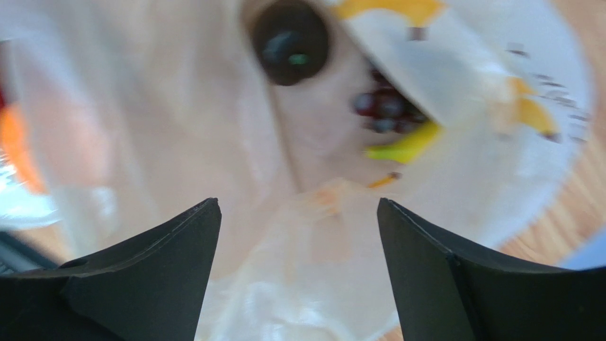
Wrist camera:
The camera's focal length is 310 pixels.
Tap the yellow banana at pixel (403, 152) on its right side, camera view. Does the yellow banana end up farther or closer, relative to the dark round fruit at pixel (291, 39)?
closer
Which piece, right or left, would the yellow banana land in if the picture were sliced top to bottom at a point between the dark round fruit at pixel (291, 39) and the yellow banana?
right
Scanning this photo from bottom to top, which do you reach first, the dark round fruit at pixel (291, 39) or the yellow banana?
the yellow banana
